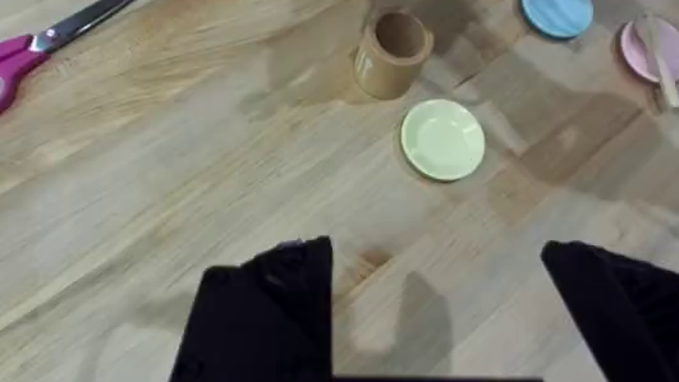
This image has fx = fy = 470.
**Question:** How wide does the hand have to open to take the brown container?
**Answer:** 0.057 m

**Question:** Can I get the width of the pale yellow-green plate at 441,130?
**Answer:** 0.078 m

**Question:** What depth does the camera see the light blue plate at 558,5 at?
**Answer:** 0.491 m

